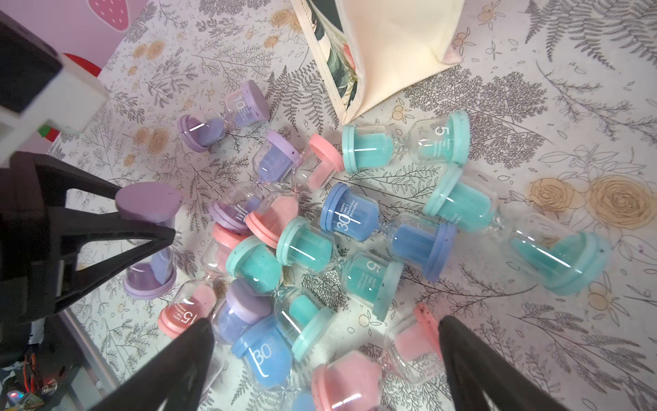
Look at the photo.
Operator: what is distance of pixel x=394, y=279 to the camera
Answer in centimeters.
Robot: 16.5 centimeters
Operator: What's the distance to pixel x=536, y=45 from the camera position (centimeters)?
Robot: 21.9 centimeters
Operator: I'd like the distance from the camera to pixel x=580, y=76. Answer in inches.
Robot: 7.9 inches
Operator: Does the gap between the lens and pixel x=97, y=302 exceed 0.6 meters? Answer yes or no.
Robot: No
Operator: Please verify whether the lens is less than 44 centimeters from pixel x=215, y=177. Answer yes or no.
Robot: Yes
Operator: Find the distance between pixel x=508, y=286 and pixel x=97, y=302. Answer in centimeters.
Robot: 45.2 centimeters
